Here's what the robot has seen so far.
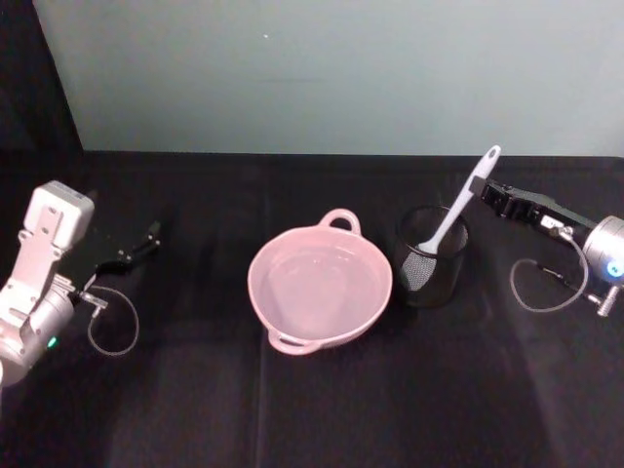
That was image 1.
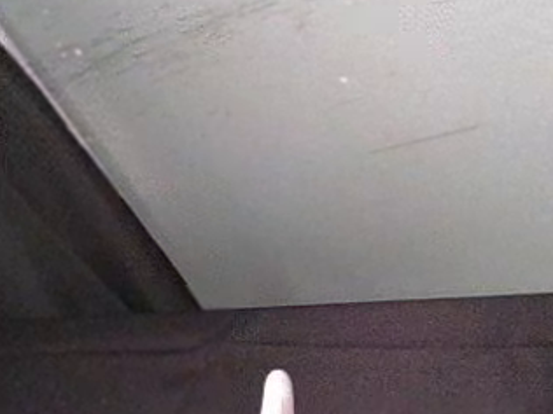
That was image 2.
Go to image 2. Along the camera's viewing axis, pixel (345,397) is 41 cm out.
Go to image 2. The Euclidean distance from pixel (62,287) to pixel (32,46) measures 34 cm.
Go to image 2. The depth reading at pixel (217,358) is 50 cm.
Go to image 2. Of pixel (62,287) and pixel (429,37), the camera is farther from pixel (62,287).
